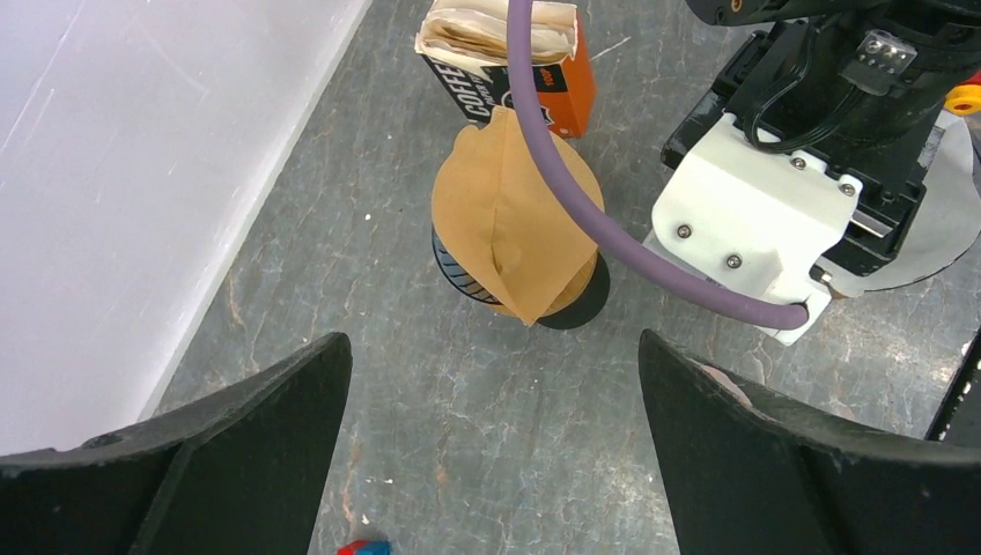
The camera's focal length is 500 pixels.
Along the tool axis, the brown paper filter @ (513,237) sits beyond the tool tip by 15.3 cm.
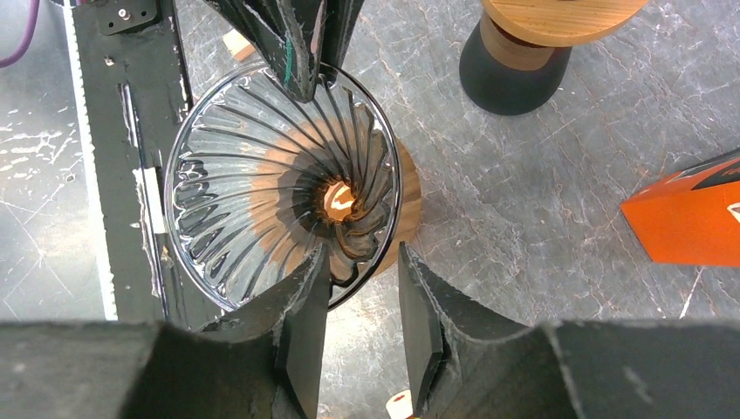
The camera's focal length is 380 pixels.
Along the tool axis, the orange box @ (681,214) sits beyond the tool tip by 7.1 cm.
